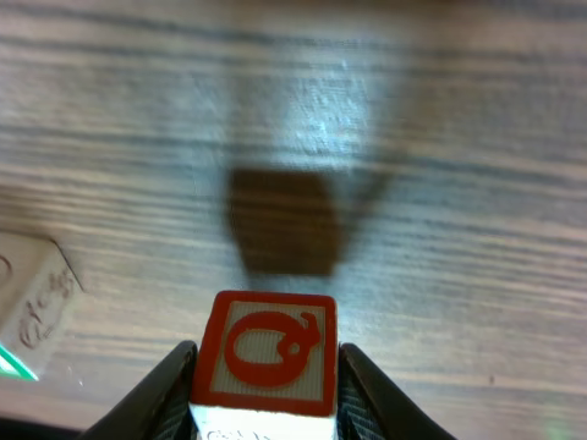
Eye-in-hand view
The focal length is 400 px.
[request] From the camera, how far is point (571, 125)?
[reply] It's 7 cm away.
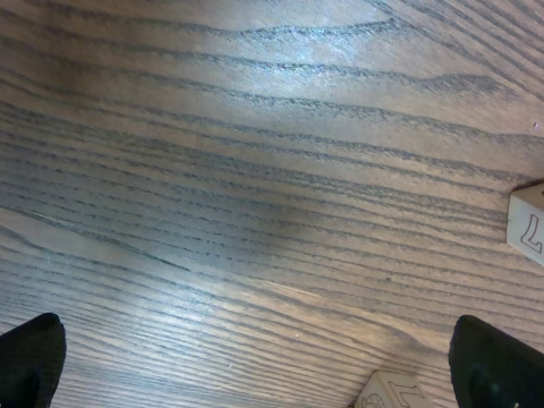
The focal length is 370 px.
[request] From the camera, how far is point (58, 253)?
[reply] It's 15 cm away.
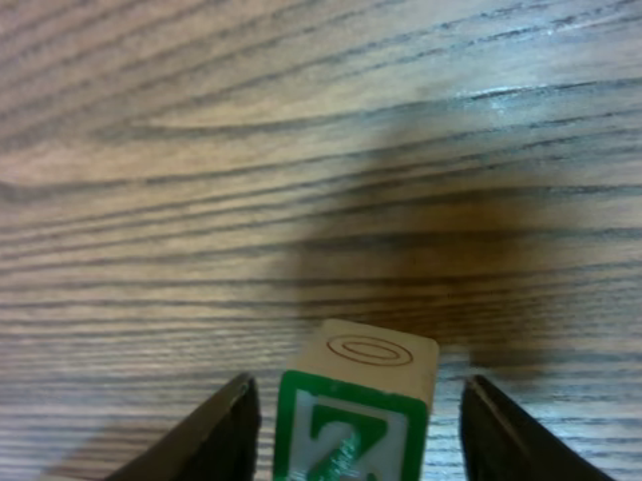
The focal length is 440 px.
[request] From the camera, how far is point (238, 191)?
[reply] It's 12 cm away.
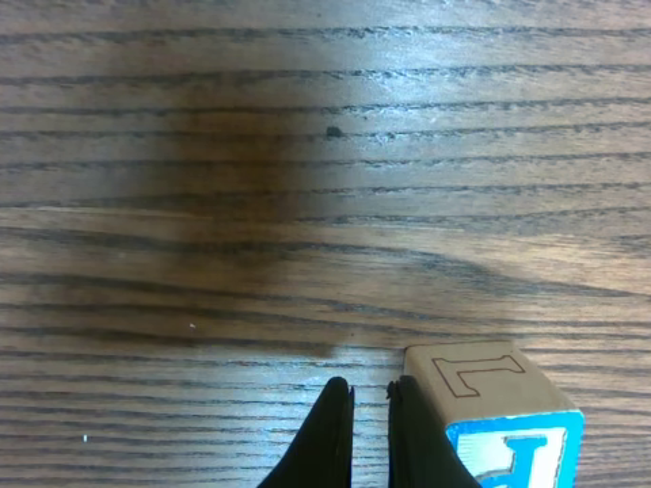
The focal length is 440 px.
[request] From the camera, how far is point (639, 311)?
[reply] It's 11 cm away.
